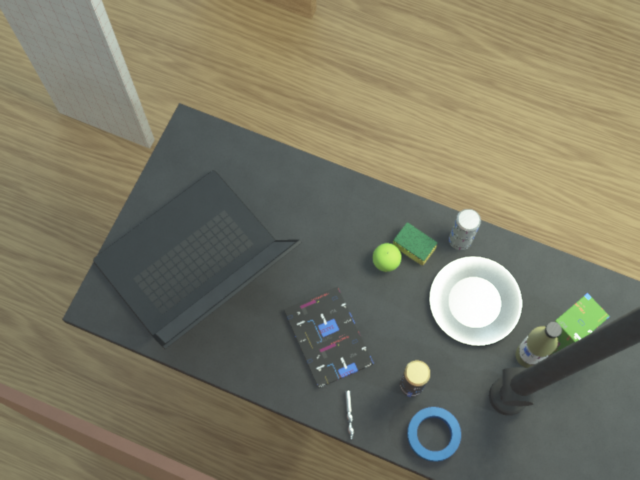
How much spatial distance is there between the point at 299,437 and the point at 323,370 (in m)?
0.770

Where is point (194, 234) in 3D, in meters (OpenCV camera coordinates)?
(-0.291, -0.013, 2.112)

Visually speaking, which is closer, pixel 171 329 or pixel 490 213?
pixel 171 329

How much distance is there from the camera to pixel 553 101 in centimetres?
309.9

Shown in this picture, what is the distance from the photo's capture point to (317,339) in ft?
6.657

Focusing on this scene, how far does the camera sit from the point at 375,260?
6.754ft

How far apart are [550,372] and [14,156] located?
80.46 inches

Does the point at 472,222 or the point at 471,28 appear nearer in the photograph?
the point at 472,222

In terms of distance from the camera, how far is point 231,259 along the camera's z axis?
209.1 cm

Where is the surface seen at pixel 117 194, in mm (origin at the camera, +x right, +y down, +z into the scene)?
(-663, -149, 2980)

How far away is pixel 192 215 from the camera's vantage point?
6.987ft

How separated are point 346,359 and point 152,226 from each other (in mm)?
548

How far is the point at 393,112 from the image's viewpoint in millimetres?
3084

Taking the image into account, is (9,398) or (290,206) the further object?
(290,206)

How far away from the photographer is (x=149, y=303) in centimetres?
205.6

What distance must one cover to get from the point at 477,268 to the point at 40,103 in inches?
68.46

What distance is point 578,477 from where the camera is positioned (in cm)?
193.7

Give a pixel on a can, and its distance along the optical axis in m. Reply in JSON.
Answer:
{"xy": [414, 378], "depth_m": 1.874}
